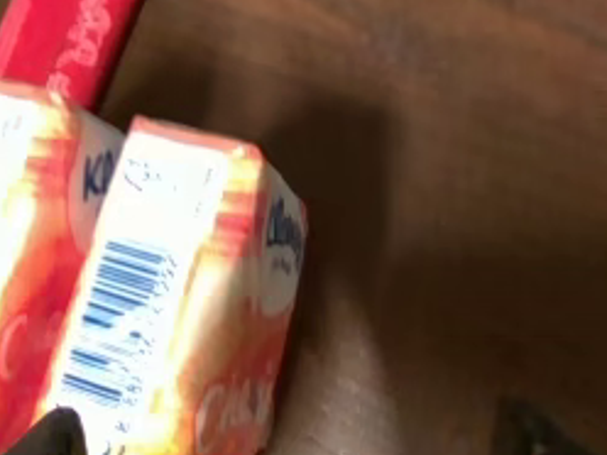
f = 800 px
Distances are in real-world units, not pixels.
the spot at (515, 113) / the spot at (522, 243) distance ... 0.027 metres
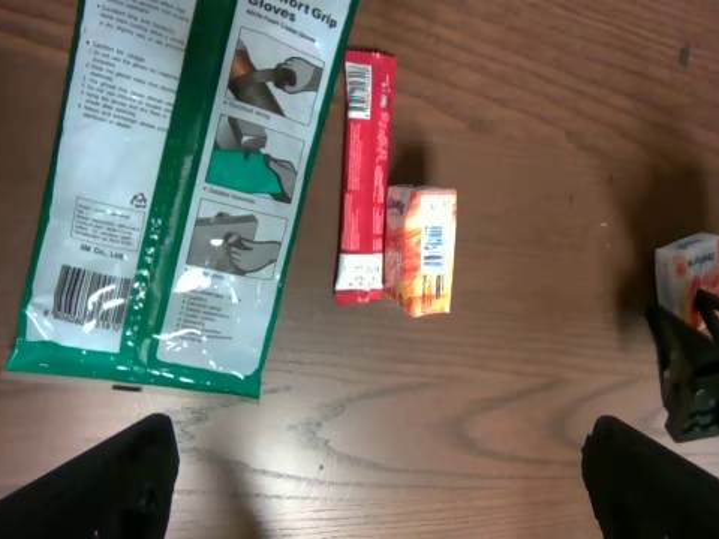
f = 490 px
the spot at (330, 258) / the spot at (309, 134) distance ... 0.079 metres
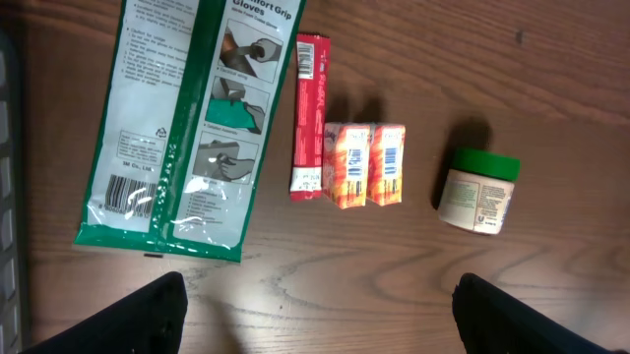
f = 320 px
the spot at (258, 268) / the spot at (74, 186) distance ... 0.180 metres
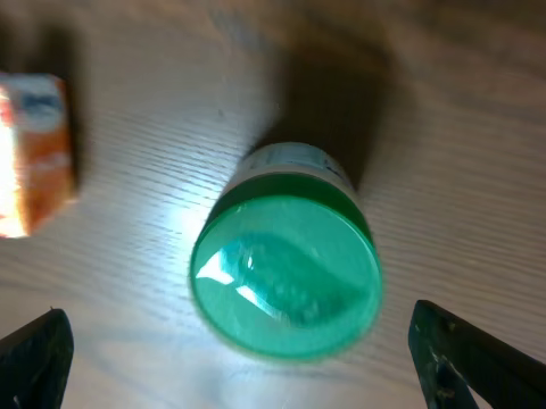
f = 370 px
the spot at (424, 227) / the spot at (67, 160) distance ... 0.198 metres
